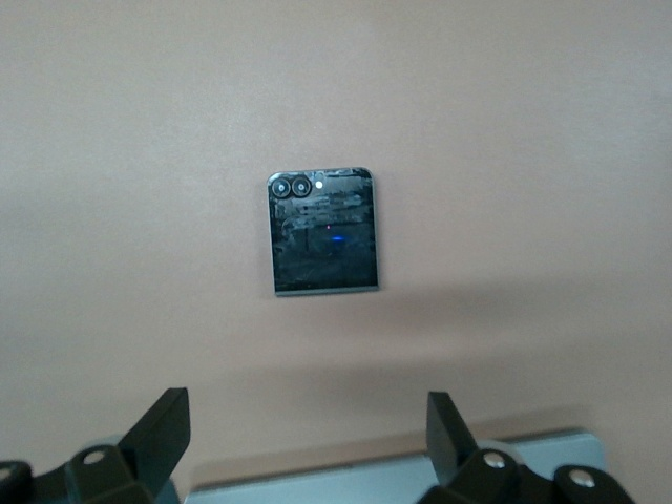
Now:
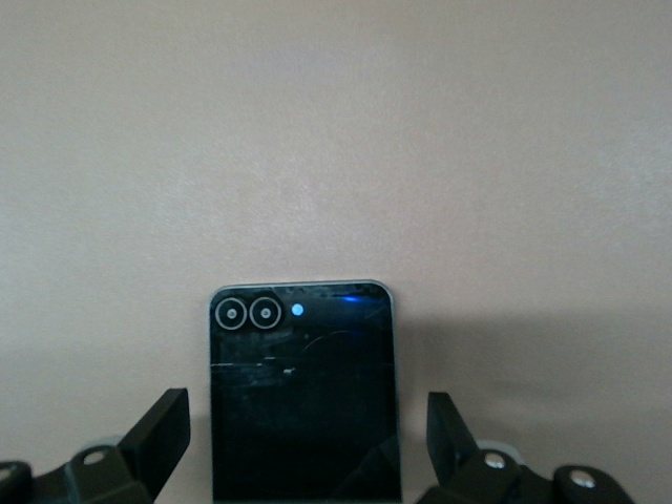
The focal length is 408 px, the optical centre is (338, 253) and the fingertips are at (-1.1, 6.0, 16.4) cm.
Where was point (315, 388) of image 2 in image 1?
[331, 230]
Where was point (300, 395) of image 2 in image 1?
[323, 233]
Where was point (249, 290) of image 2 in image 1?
[290, 174]
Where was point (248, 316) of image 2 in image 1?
[291, 189]
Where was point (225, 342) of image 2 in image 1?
[278, 204]
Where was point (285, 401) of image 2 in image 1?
[314, 236]
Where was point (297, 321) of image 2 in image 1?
[319, 191]
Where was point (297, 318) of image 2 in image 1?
[319, 190]
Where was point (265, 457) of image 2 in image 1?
[303, 270]
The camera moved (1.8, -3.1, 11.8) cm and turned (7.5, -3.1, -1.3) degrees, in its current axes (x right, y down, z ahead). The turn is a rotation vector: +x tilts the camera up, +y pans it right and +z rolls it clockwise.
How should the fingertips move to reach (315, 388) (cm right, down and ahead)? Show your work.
Same point in image 1: (331, 230)
Lens distortion: small
With the camera's turn undone = (331, 230) rotated by (-7.5, 3.1, 1.3) degrees = (353, 284)
Parallax in y = 284 − 388 = -104 px
Pixels from centre = 284 − 253 = 31 px
Depth = (focal length × move down − pixels from centre × move ahead) ÷ parallax = (408 × (-3.1) − 31 × 11.8) ÷ (-104) = (-1264.8 − 365.8) ÷ (-104) = -1630.6 ÷ (-104) = 15.7 cm
Right of the camera = (x − centre x) × depth ÷ focal length = (315 − 338) × 15.7 ÷ 408 = -0.9 cm
Down from the camera = (y − centre y) × depth ÷ focal length = (388 − 253) × 15.7 ÷ 408 = 5.2 cm
Offset = (right, down, depth) − fingertips = (-0.9, 5.2, 15.7) − (-1.1, 6.0, 16.4) = (0.2, -0.8, -0.7) cm
Between the fingers? yes
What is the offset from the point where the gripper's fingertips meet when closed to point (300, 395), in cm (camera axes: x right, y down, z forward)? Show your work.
Same point in image 1: (323, 233)
Lens distortion: small
With the camera's turn undone = (323, 233) rotated by (-7.5, 3.1, 1.3) degrees = (345, 286)
Parallax in y = 286 − 395 = -109 px
Pixels from centre = 286 − 253 = 33 px
Depth = (focal length × move down − pixels from centre × move ahead) ÷ parallax = (408 × (-3.1) − 33 × 11.8) ÷ (-109) = (-1264.8 − 389.4) ÷ (-109) = -1654.2 ÷ (-109) = 15.2 cm
Right of the camera = (x − centre x) × depth ÷ focal length = (300 − 338) × 15.2 ÷ 408 = -1.4 cm
Down from the camera = (y − centre y) × depth ÷ focal length = (395 − 253) × 15.2 ÷ 408 = 5.3 cm
Offset = (right, down, depth) − fingertips = (-1.4, 5.3, 15.2) − (-1.1, 6.0, 16.4) = (-0.3, -0.7, -1.2) cm
Between the fingers? yes
